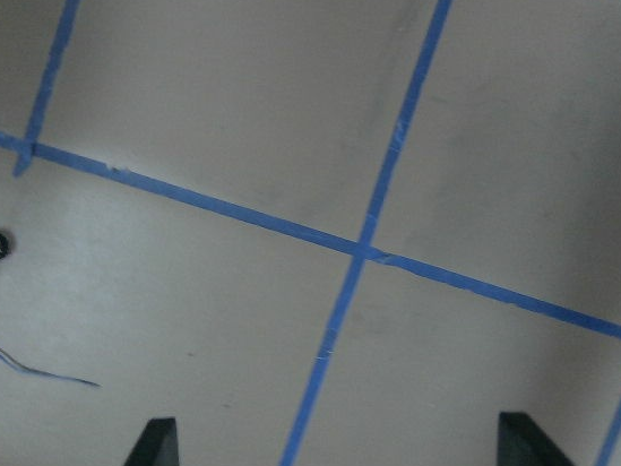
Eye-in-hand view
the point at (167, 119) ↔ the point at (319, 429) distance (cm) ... 25.3
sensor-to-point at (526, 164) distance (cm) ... 39.3
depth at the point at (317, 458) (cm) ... 39.7
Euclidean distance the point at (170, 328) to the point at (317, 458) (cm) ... 14.8
